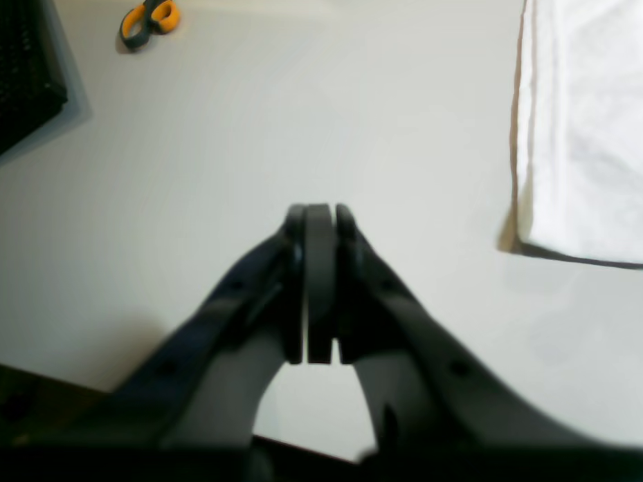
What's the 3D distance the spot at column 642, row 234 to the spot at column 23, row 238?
Just about 45.2cm.
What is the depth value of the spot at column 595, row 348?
17.0cm, roughly.
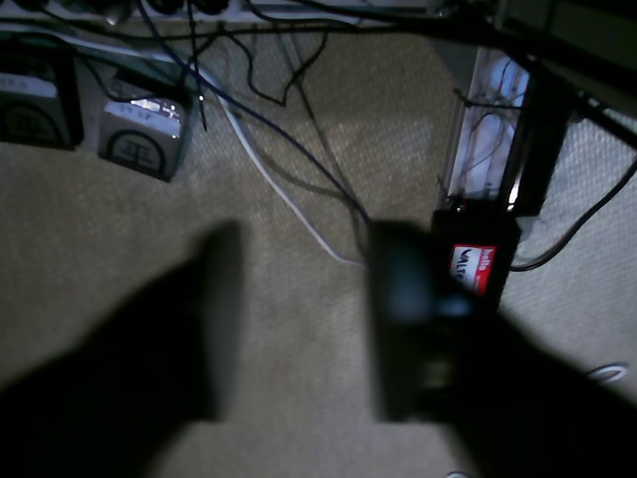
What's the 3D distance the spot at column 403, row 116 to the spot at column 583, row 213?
Just about 26.3cm.
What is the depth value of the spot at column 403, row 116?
52.2cm, roughly.
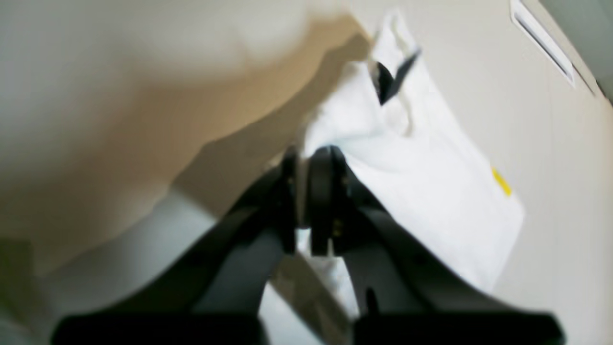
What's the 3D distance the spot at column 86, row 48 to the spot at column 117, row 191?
Just about 8.9cm.
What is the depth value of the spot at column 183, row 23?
18.3cm, roughly.
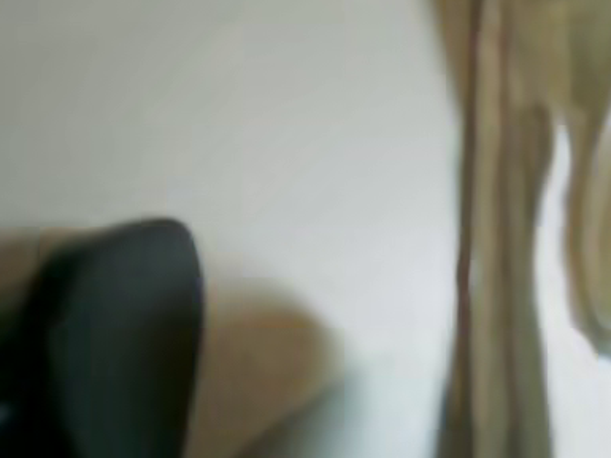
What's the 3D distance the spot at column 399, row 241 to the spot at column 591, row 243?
Just about 3.7cm.
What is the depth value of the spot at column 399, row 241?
15.2cm, roughly.
